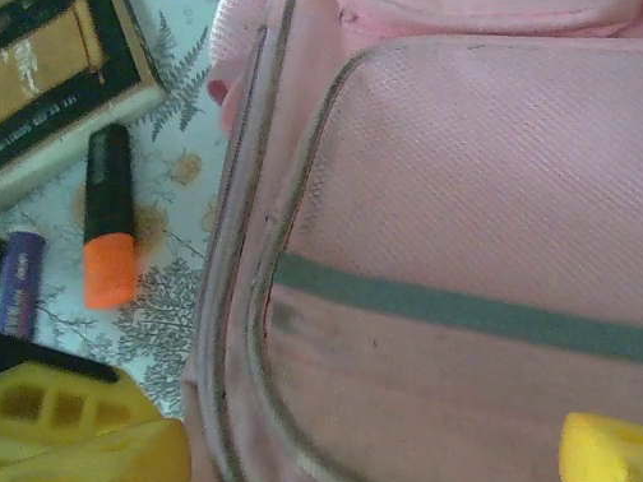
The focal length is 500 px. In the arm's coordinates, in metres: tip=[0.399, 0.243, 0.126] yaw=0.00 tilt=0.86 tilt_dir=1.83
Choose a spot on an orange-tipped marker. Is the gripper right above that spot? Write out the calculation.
Orange-tipped marker: pixel (110, 233)
Where the gripper would land: (416, 443)
Gap right in the picture ≈ -0.160 m
Gap up in the picture ≈ 0.102 m
Picture right, in the arm's axes = (cos(yaw), sin(yaw)) = (cos(0.00), sin(0.00)) = (1.000, 0.000)
Picture up, in the arm's axes = (-sin(yaw), cos(yaw)) = (0.000, 1.000)
Move = gap right · picture right + gap up · picture up = -0.160 · (1.000, 0.000) + 0.102 · (0.000, 1.000) = (-0.160, 0.102) m
New position = tip + move = (0.399, 0.243) + (-0.160, 0.102) = (0.239, 0.345) m
Distance to move = √((-0.160)² + 0.102²) = 0.190 m
Lined up (within 0.02 m)? 0.190 ≥ 0.02, so no
